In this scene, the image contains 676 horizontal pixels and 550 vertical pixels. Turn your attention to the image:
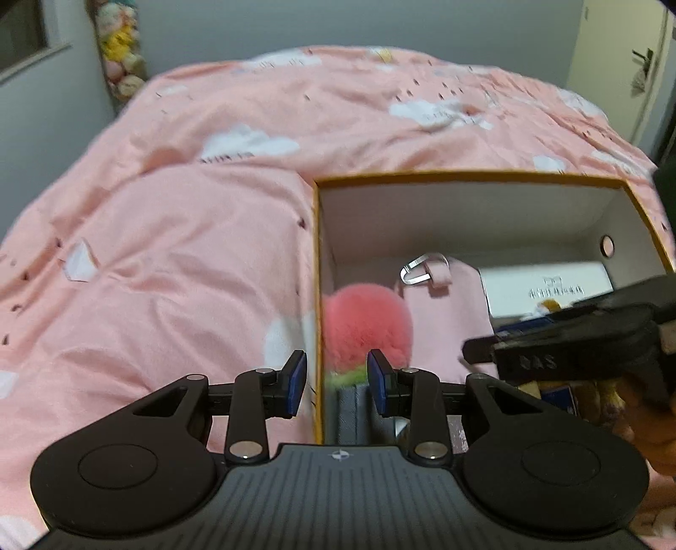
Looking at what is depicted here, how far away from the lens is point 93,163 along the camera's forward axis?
35.6 centimetres

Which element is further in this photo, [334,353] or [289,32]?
[289,32]

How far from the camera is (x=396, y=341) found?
0.21m

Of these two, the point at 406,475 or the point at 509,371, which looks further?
the point at 509,371

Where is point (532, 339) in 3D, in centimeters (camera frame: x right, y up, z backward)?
(8.6, -2.5, -12.0)

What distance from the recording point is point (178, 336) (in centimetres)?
18.6

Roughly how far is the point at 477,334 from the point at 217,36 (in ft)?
6.80

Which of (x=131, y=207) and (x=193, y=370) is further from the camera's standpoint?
(x=131, y=207)

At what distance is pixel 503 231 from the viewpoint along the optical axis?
276mm

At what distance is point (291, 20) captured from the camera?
137.0 centimetres

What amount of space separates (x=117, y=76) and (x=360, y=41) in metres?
1.53

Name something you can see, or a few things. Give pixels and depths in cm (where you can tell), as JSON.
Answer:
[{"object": "pink pom-pom", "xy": [366, 326], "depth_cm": 21.2}, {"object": "door", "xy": [625, 72]}, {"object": "orange-rimmed cardboard box", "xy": [465, 176], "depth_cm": 21.7}, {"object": "pink pouch", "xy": [448, 322], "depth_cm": 23.8}, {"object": "white carton", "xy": [545, 288], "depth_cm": 25.0}]

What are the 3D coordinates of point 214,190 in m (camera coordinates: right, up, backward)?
(-0.138, 0.102, -0.320)

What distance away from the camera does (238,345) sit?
0.20 metres

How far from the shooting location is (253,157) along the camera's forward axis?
0.37 m

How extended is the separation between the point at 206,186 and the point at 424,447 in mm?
343

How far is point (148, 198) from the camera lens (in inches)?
11.95

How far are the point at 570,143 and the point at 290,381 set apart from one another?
0.83 metres
